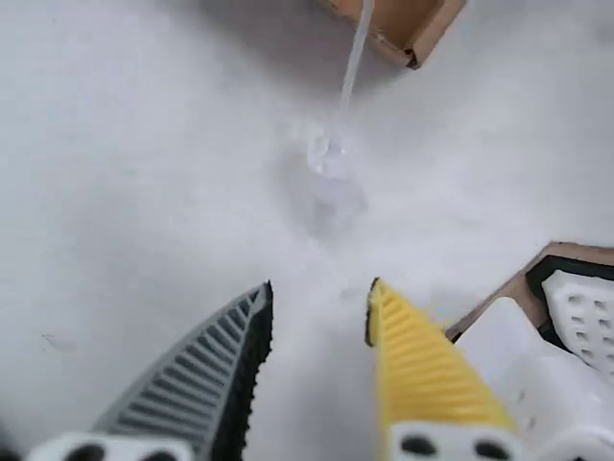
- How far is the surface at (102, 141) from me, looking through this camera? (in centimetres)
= 22.2
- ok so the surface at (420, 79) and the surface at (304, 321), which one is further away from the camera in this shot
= surface at (304, 321)
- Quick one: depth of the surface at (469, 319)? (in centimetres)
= 22.1
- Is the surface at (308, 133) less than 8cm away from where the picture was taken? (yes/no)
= no
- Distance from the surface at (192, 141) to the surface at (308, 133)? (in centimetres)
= 5.9
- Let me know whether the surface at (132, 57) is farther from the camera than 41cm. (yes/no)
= no
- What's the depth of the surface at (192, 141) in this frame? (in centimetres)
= 21.7
